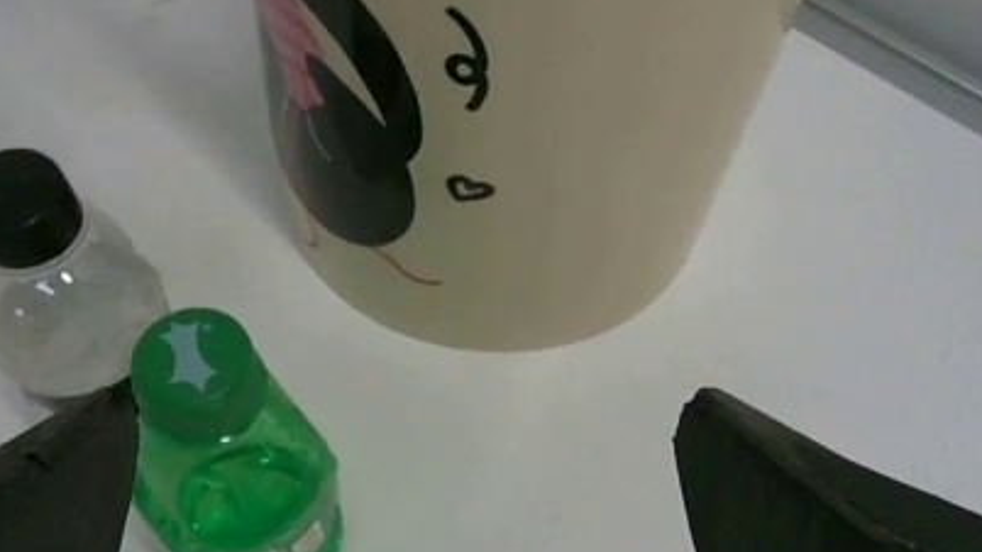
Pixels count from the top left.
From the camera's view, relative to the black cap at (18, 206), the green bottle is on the right.
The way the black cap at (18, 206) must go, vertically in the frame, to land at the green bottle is down.
